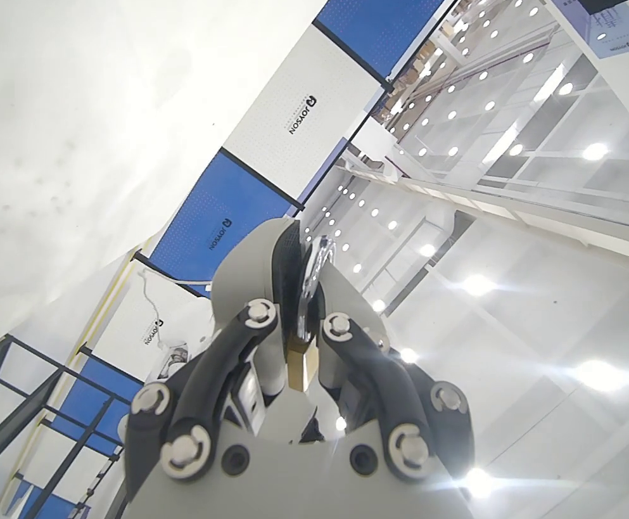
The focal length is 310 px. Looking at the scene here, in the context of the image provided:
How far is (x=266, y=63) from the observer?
18.21 inches

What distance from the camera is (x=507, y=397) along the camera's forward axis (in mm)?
4670

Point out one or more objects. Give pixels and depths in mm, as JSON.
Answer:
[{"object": "lock", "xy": [299, 369], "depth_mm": 120}]

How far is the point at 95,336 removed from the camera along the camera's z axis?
3.683 meters

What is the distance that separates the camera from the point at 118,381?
11.104ft

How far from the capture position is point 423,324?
5.713 metres

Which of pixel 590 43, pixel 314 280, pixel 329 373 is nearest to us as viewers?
pixel 329 373

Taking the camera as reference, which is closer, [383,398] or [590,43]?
[383,398]

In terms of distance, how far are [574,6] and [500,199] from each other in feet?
9.613

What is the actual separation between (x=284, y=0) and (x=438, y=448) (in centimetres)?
44.6

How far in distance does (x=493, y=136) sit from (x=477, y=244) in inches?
74.04

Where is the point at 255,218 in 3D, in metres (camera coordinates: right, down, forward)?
(-0.611, -0.429, 3.127)

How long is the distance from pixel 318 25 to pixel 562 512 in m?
6.614

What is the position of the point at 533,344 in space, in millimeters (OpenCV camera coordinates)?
(3347, 1299, 4599)

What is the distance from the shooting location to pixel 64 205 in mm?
227

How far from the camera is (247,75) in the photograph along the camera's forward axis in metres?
0.428

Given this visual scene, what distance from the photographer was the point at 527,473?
14.247 ft

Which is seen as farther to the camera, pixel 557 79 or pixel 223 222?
pixel 557 79
